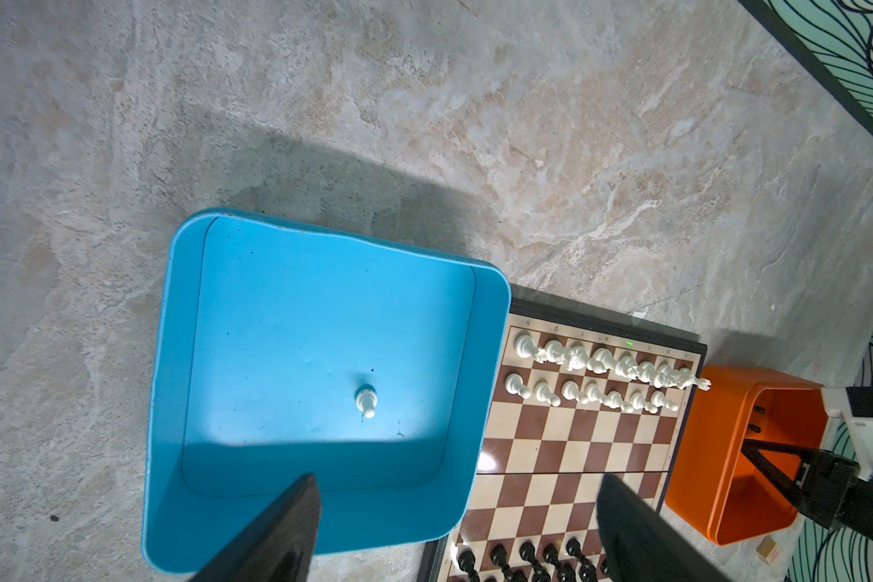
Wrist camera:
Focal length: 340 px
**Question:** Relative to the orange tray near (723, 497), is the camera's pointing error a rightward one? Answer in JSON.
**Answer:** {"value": "no"}

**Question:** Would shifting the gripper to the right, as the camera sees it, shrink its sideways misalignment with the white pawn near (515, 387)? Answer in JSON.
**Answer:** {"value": "yes"}

